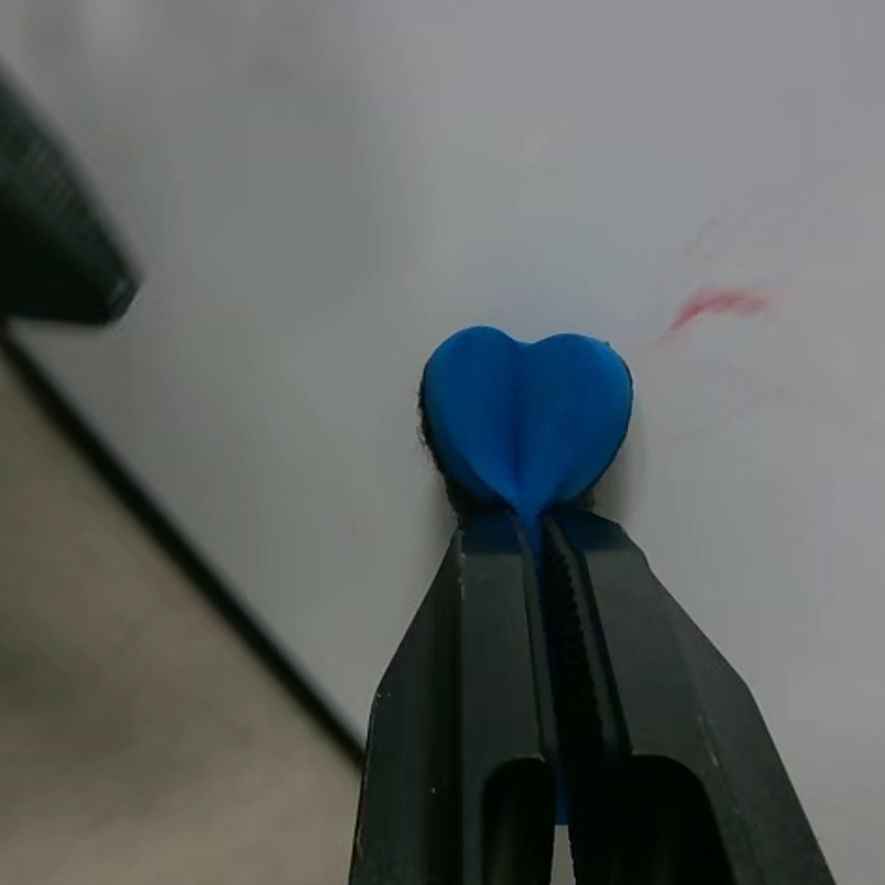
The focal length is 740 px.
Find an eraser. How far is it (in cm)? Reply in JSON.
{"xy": [527, 419], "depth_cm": 10.1}
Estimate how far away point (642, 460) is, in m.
0.113
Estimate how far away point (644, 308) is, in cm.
11.0
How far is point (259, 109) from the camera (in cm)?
12.5
